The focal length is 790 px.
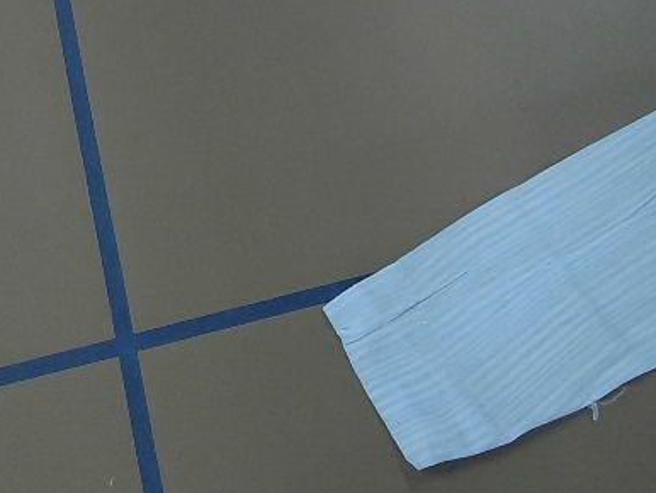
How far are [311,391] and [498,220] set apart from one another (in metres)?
0.145

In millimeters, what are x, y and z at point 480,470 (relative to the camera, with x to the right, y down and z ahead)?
(80, 118, 428)

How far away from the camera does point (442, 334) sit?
44.2cm

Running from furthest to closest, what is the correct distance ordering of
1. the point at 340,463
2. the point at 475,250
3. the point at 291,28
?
the point at 291,28, the point at 475,250, the point at 340,463

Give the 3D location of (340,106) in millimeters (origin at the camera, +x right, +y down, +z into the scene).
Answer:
(8, -85, 473)

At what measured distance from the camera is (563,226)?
0.459 meters

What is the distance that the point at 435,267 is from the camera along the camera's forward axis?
1.483 ft

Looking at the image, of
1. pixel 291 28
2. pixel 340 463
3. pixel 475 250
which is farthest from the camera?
pixel 291 28

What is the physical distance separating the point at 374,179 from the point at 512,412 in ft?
0.492

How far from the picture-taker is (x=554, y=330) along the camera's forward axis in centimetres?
44.5

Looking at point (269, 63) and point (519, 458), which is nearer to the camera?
point (519, 458)

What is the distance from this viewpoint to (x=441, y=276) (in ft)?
1.479

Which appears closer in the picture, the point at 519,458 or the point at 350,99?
the point at 519,458

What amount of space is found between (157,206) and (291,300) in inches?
3.74

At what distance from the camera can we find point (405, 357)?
0.437m

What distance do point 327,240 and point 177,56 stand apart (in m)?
0.147

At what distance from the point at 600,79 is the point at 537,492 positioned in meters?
0.246

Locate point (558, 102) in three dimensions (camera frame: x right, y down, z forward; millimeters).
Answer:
(140, -88, 478)

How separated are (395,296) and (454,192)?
72 mm

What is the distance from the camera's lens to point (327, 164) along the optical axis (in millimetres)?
465

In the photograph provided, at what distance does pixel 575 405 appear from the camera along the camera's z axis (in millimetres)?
435

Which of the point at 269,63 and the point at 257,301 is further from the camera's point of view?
the point at 269,63

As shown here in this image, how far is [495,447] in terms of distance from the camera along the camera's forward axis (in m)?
0.429
